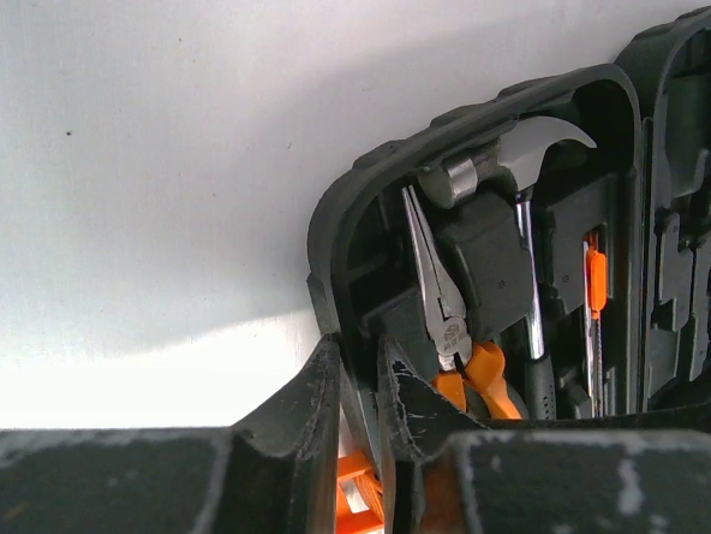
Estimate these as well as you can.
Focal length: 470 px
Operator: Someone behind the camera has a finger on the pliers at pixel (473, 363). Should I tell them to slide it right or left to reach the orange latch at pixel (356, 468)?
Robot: left
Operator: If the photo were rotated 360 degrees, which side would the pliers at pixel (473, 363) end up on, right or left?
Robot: right
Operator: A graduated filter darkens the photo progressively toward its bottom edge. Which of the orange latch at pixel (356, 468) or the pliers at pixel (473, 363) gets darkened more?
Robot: the orange latch
